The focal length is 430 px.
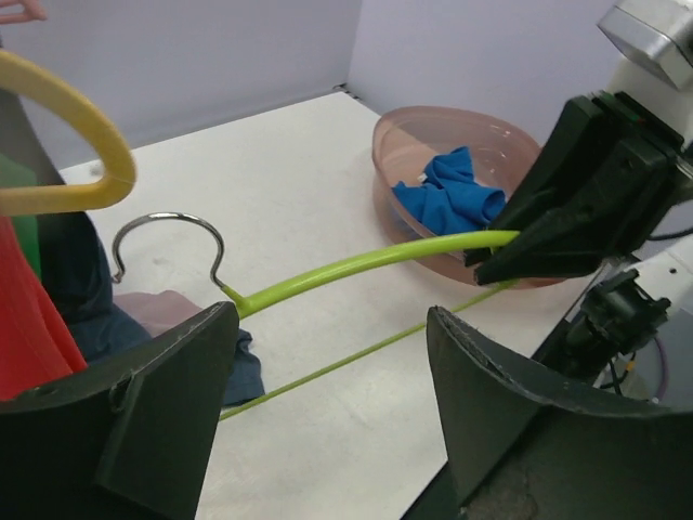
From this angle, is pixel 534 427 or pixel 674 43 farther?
pixel 674 43

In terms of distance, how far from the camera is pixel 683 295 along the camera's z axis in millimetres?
475

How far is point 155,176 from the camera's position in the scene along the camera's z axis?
706mm

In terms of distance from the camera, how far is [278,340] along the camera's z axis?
53.9cm

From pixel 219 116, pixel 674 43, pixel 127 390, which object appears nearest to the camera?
pixel 127 390

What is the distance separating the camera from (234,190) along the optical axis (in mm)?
720

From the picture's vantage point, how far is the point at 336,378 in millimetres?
519

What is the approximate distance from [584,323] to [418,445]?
0.936 feet

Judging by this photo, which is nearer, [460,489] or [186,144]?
[460,489]

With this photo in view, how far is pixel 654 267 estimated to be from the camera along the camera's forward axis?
49.5cm

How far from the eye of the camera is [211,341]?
0.406 ft

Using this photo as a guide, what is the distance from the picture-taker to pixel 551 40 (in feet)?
2.397

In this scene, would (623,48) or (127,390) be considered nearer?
(127,390)

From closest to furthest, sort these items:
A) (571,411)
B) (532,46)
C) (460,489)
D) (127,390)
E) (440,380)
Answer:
1. (571,411)
2. (127,390)
3. (460,489)
4. (440,380)
5. (532,46)

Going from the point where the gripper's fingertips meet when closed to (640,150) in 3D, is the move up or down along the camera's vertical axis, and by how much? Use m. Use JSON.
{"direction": "up", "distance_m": 0.077}

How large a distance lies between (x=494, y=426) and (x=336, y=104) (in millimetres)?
1000

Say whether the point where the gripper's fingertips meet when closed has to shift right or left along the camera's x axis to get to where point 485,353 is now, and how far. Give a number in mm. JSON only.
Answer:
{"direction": "right", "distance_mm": 37}

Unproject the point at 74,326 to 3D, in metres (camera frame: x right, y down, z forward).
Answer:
(-0.247, 0.056, 0.385)

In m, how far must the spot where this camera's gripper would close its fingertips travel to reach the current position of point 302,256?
0.500

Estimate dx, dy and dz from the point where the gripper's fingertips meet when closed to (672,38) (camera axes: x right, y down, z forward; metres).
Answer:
(0.149, -0.116, 0.035)

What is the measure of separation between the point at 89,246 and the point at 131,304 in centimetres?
12.3

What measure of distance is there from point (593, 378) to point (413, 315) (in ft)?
0.856

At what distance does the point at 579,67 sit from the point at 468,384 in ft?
2.652

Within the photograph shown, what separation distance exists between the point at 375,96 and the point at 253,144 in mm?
399

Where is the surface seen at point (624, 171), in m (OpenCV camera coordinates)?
(0.150, -0.050, 0.225)

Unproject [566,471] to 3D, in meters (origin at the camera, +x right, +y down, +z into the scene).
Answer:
(0.030, 0.028, 0.057)

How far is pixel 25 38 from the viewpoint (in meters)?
0.580
